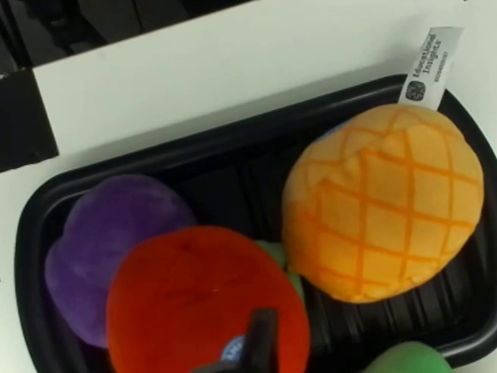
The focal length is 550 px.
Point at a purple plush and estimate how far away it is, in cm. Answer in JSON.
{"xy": [116, 231], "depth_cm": 24.2}
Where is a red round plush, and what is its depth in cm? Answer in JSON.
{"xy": [202, 299], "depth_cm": 19.1}
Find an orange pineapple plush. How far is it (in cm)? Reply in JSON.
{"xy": [383, 201], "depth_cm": 22.0}
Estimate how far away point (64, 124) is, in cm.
30.9
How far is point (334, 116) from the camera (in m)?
0.281
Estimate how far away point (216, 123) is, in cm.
31.0
